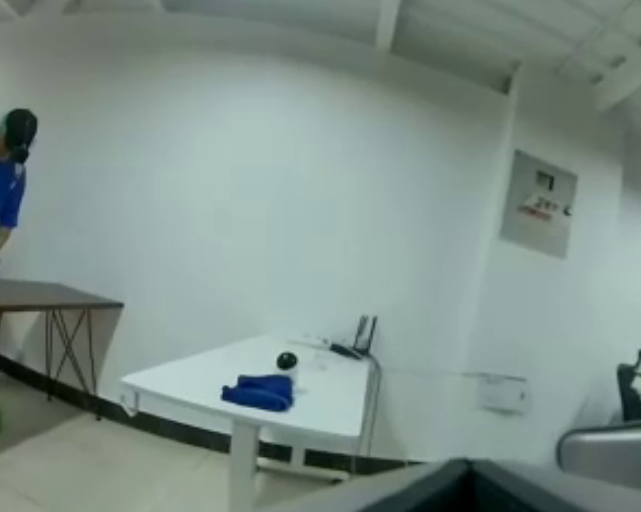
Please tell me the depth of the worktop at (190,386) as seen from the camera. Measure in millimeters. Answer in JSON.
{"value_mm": 800}

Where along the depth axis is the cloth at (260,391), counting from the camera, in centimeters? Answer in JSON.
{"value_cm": 75.9}

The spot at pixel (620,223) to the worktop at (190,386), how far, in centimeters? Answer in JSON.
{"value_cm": 256.3}

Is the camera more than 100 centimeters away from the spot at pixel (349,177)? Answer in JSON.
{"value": true}

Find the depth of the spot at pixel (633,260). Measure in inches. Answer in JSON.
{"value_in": 62.7}

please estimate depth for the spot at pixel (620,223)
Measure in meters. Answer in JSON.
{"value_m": 1.642}

